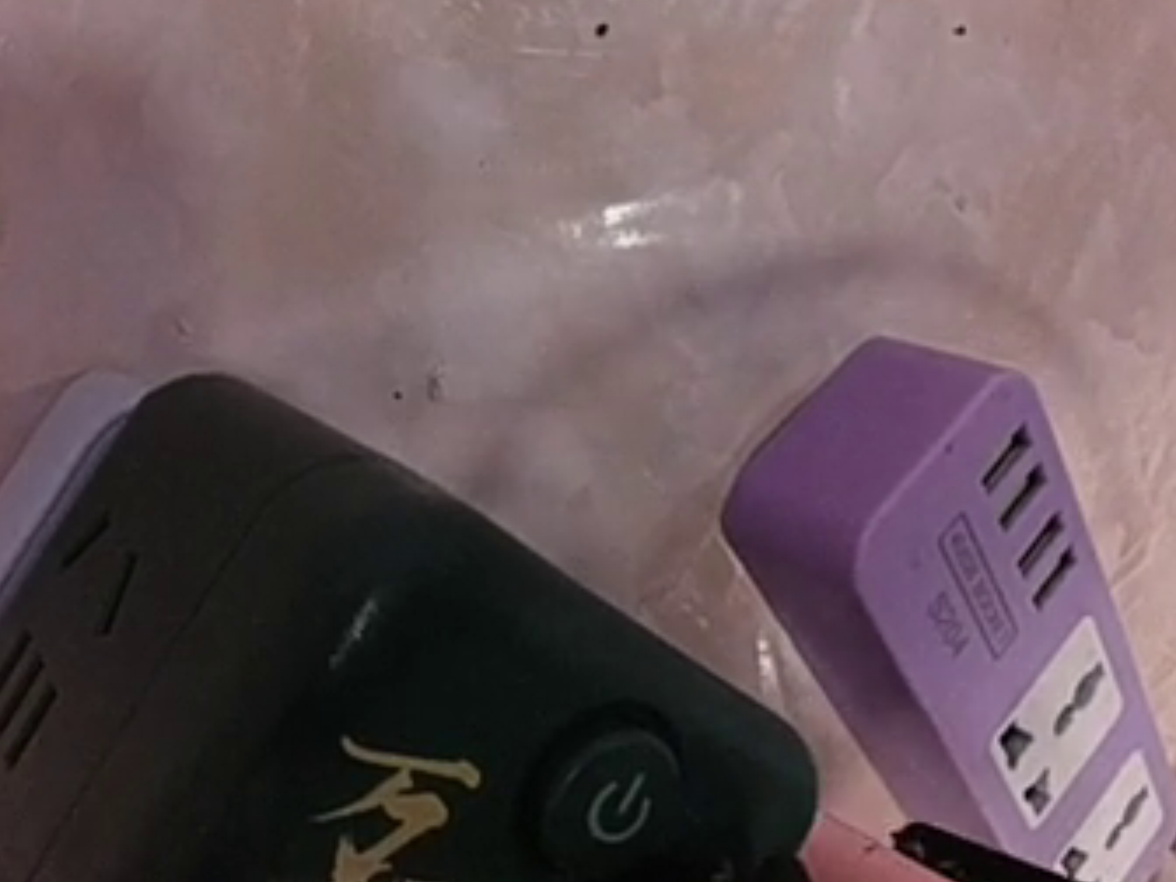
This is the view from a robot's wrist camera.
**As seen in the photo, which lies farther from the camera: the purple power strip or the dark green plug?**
purple power strip

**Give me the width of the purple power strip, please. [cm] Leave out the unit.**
5.1

